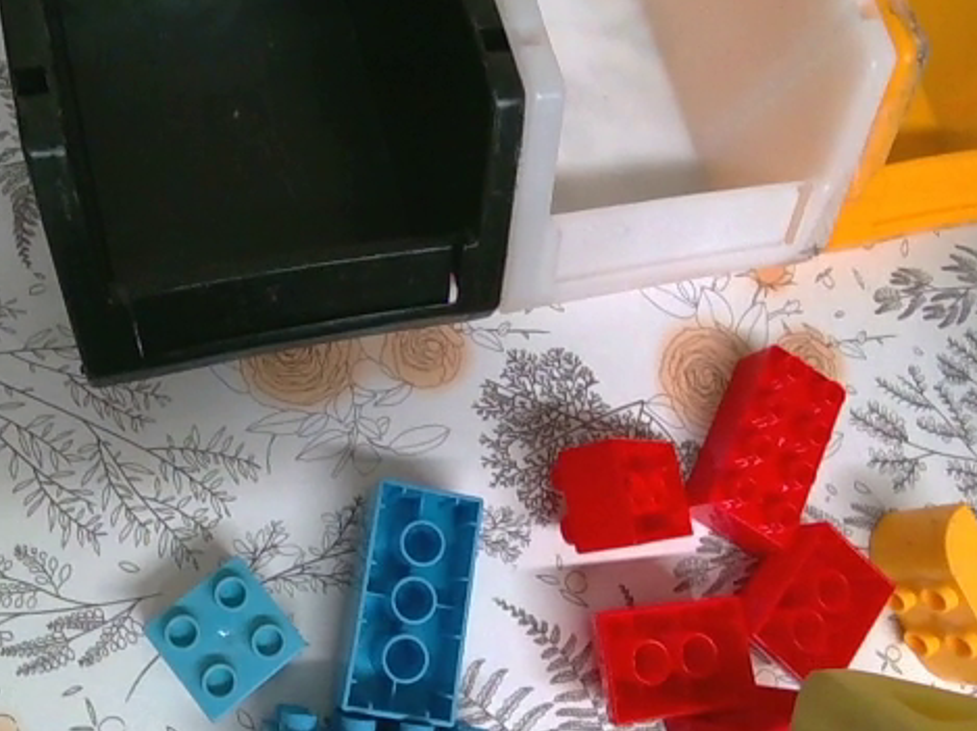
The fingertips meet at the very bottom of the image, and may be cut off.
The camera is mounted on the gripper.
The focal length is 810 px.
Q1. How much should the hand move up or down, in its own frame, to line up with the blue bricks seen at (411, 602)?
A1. down by 78 millimetres

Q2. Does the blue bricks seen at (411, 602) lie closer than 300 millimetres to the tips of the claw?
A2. yes

